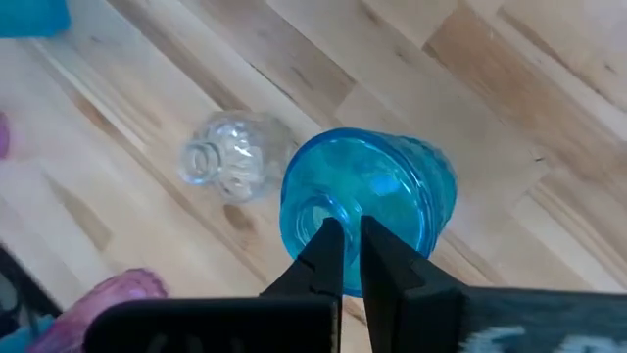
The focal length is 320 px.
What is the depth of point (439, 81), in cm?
22.0
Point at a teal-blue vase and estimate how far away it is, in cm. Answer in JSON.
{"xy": [362, 173], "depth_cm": 11.7}
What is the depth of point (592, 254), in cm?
21.0
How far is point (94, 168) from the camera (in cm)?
32.0
